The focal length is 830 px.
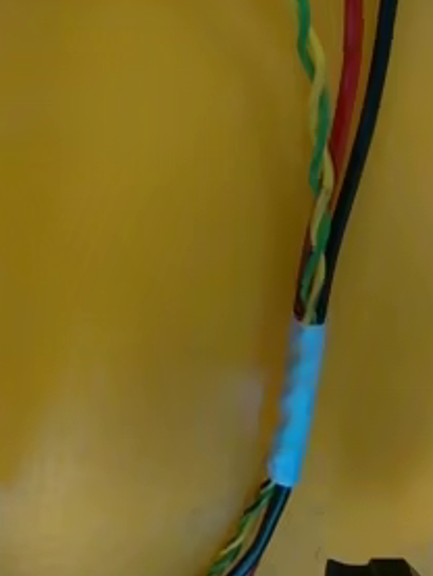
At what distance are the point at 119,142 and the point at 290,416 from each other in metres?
0.042

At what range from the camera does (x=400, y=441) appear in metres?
0.120

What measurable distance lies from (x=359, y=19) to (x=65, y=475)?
7.2 cm

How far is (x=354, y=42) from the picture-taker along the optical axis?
9.1cm

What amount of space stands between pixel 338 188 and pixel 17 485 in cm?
6.0

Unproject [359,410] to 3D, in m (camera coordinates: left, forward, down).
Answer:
(-0.019, 0.117, 0.016)

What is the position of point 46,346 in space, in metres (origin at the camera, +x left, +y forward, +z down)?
(0.022, 0.107, 0.007)

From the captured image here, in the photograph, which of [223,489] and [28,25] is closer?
[28,25]

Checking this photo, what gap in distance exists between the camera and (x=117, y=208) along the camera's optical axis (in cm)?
9.9

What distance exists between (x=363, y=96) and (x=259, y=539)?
0.065 meters

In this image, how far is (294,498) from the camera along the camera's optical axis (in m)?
0.123

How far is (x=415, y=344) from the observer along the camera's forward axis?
11.2 cm

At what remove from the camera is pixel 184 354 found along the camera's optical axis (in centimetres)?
10.9

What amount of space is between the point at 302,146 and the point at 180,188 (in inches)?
0.60

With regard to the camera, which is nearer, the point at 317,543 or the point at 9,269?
the point at 9,269

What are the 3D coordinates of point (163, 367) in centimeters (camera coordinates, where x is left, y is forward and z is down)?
(0.7, 11.0, 1.0)

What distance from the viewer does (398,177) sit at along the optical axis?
0.330 ft

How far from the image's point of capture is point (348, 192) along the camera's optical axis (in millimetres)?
100

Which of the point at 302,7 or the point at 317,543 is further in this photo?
the point at 317,543

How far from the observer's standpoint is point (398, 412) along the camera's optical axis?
0.385ft
